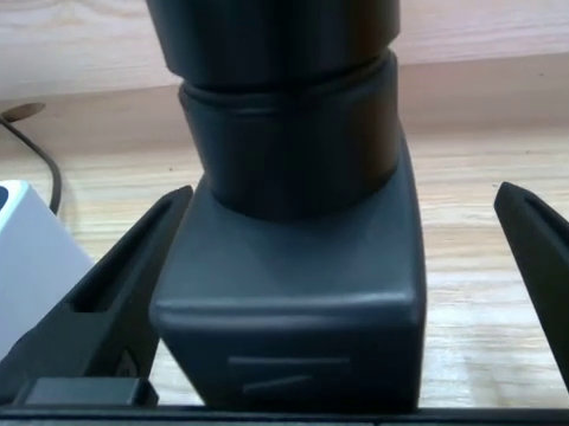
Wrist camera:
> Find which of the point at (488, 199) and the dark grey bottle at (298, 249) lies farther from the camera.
the point at (488, 199)
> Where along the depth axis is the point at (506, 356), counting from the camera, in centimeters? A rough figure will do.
14 centimeters
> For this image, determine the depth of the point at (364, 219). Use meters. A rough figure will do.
0.06 meters
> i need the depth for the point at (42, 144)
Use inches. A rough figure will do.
14 inches
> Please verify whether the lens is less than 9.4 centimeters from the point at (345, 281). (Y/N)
Y
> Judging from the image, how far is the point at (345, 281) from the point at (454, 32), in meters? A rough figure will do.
0.33 meters
